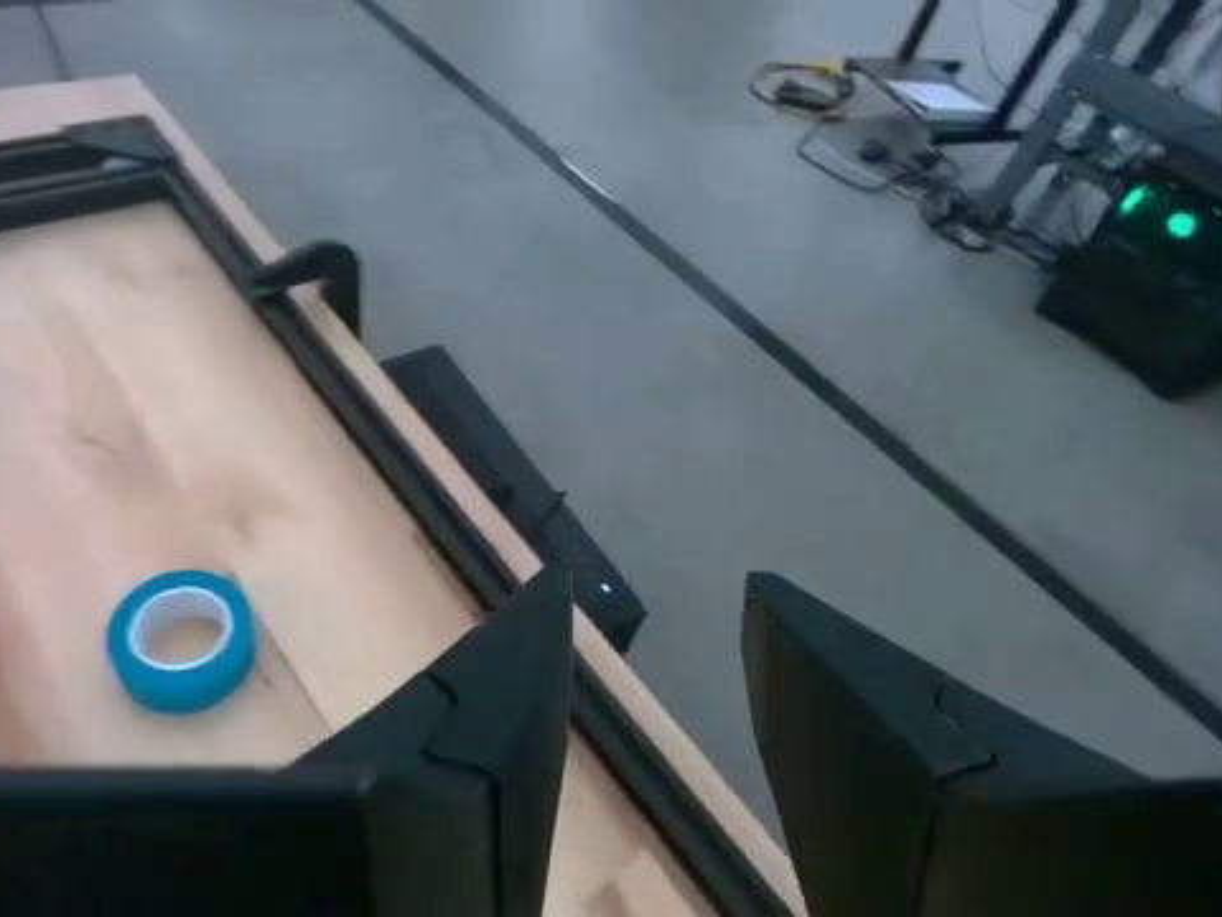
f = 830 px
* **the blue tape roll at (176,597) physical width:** 0.06 meters
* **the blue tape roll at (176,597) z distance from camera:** 0.38 meters
